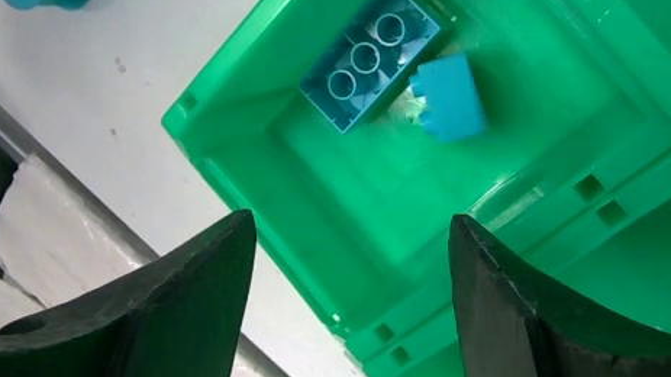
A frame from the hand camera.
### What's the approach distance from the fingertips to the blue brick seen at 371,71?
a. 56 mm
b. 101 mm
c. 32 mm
b.

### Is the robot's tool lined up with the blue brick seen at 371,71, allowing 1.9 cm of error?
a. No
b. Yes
a.

